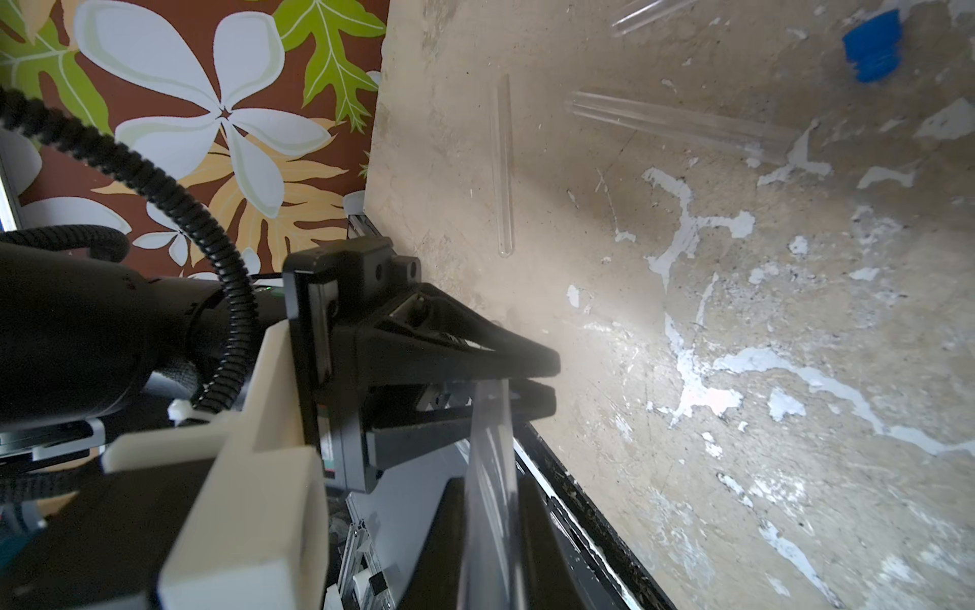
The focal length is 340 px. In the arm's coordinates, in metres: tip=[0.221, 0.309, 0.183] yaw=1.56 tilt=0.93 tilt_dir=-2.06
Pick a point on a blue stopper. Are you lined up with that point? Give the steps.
Blue stopper: pixel (871, 41)
Spot straight below the gripper: (709, 378)
Error right in the picture ≈ 0.057 m
Error up in the picture ≈ 0.147 m
Picture right, in the arm's axes = (cos(yaw), sin(yaw)) = (cos(1.56), sin(1.56)) = (0.011, 1.000)
Picture up, in the arm's axes = (-sin(yaw), cos(yaw)) = (-1.000, 0.011)
Move = error right × picture right + error up × picture up = 0.057 × (0.011, 1.000) + 0.147 × (-1.000, 0.011) = (-0.146, 0.059) m
Target = tip + move = (0.221, 0.309) + (-0.146, 0.059) = (0.075, 0.368) m
Length of the move = √((-0.146)² + 0.059²) = 0.157 m
Lined up (within 0.02 m)? 0.157 ≥ 0.02, so no
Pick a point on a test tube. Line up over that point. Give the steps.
Test tube: pixel (759, 141)
Spot straight below the gripper: (709, 378)
Error right in the picture ≈ 0.019 m
Error up in the picture ≈ 0.123 m
Picture right, in the arm's axes = (cos(yaw), sin(yaw)) = (cos(1.56), sin(1.56)) = (0.011, 1.000)
Picture up, in the arm's axes = (-sin(yaw), cos(yaw)) = (-1.000, 0.011)
Move = error right × picture right + error up × picture up = 0.019 × (0.011, 1.000) + 0.123 × (-1.000, 0.011) = (-0.123, 0.020) m
Target = tip + move = (0.221, 0.309) + (-0.123, 0.020) = (0.098, 0.329) m
Length of the move = √((-0.123)² + 0.020²) = 0.125 m
Lined up before moving (within 0.02 m)? 0.125 ≥ 0.02, so no
